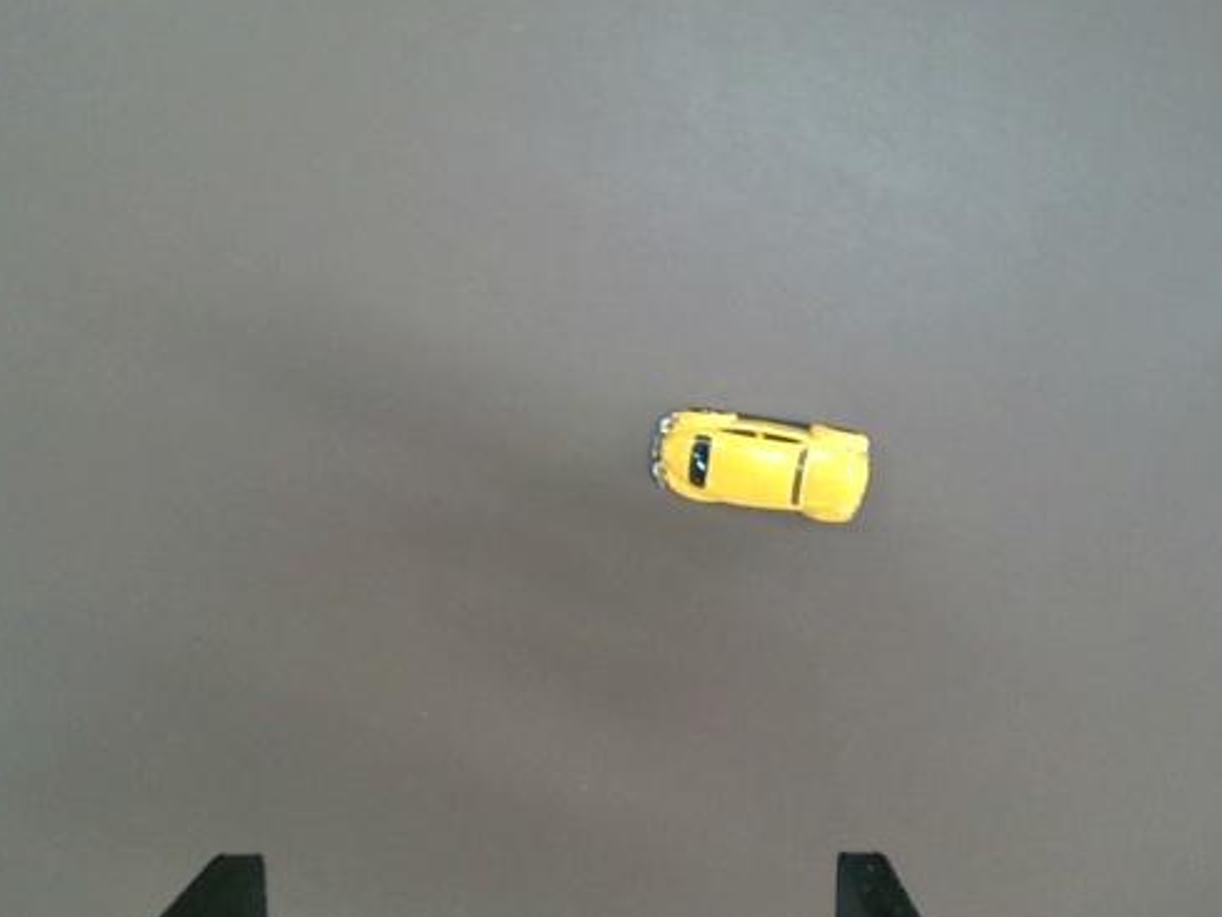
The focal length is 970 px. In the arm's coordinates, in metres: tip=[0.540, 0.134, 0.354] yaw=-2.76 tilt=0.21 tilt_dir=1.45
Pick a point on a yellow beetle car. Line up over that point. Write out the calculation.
Yellow beetle car: at (715, 456)
Spot straight below the gripper: (660, 447)
Offset right in the picture ≈ 0.028 m
Offset up in the picture ≈ 0.000 m
Picture right, in the arm's axes = (cos(yaw), sin(yaw)) = (cos(-2.76), sin(-2.76)) = (-0.928, -0.372)
Picture up, in the arm's axes = (-sin(yaw), cos(yaw)) = (0.372, -0.928)
Move = offset right × picture right + offset up × picture up = 0.028 × (-0.928, -0.372) + 0.000 × (0.372, -0.928) = (-0.026, -0.010) m
Goal = tip + move = (0.540, 0.134) + (-0.026, -0.010) = (0.514, 0.124) m
Length of the move = √((-0.026)² + (-0.010)²) = 0.028 m
Lined up before the move (within 0.02 m)? 0.028 ≥ 0.02, so no
